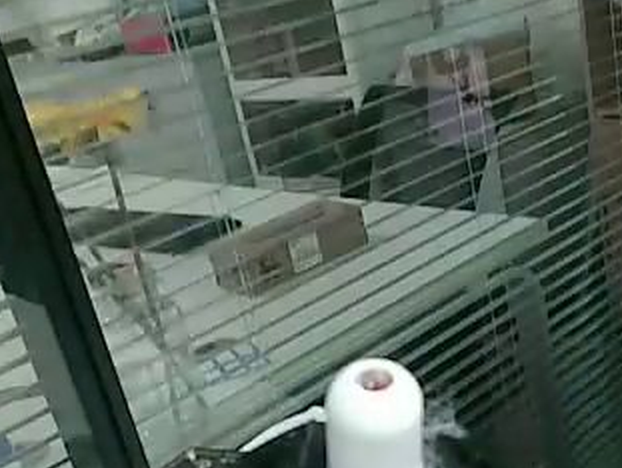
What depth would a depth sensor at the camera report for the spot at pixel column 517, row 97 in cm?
Roughly 105.6 centimeters.
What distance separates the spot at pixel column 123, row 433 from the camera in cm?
Looks like 76.7 centimeters.
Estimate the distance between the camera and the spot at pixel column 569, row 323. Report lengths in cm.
Around 114.7 centimeters.
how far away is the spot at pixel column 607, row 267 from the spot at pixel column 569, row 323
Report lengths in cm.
Just about 10.2 centimeters.
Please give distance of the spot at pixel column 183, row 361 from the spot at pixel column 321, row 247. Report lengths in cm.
Looks like 18.0 centimeters.
